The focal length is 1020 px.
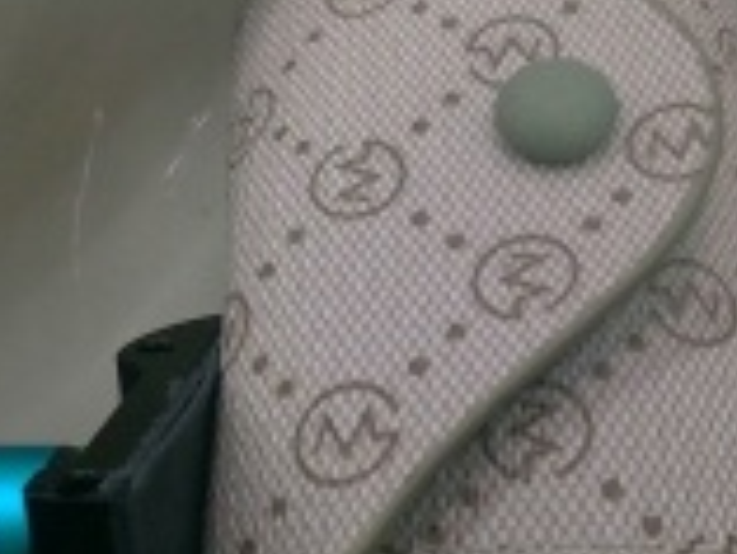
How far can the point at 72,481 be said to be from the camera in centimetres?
7.7

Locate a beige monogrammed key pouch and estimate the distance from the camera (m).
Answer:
[499, 288], 0.090 m

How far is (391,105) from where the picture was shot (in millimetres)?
102

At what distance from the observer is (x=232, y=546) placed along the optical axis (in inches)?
3.43

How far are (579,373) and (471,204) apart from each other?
0.061ft

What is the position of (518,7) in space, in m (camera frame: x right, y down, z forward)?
(0.015, -0.027, 0.106)

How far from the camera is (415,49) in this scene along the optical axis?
0.345ft

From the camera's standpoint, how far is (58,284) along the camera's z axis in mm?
130

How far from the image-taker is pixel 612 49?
0.100 meters

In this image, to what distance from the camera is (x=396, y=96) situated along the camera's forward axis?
0.335 feet

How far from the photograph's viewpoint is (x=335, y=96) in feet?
0.341

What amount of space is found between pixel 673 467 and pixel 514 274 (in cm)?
2.2

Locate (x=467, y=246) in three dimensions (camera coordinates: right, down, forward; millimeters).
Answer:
(9, -3, 92)

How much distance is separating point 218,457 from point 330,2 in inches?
2.03

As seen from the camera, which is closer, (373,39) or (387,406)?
(387,406)

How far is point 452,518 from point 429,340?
1.6 cm
